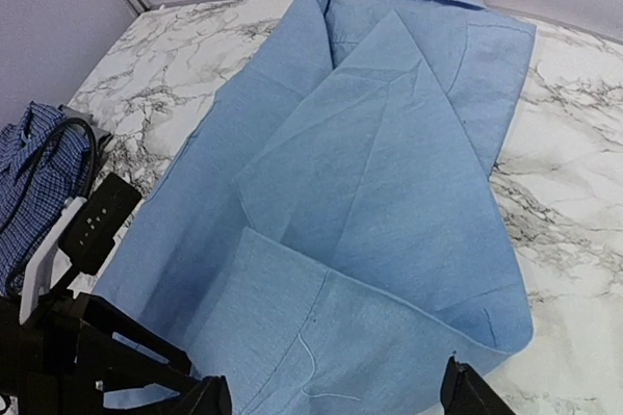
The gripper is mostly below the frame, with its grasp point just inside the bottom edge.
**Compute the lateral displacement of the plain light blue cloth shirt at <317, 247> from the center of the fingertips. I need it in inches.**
left: 0.2 in

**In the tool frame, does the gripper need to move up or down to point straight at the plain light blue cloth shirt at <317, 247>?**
down

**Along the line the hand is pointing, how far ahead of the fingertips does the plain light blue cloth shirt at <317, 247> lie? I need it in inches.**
about 5.7 in

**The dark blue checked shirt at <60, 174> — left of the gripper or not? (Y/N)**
Y

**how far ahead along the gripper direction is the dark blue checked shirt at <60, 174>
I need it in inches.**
about 11.0 in

